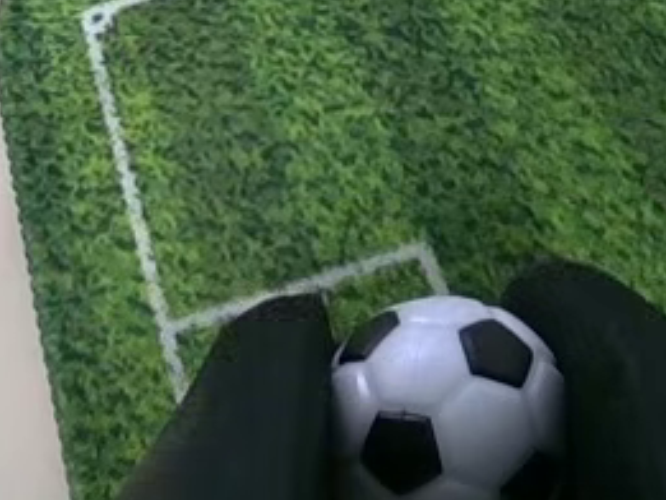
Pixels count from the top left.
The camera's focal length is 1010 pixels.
Seen from the camera, the tiny black-and-white soccer ball at <442, 422> lies at a depth of 79 mm.
Behind the spot at <368, 457>, at a greater camera distance, sits the spot at <200, 103>, by 38 mm.
The distance separating the tiny black-and-white soccer ball at <442, 422> and the spot at <248, 136> is roughly 49 mm.
A string stretched from the spot at <213, 238> to the spot at <496, 146> would measure 34 mm.
From the lens, the spot at <496, 146> is about 115 mm away.
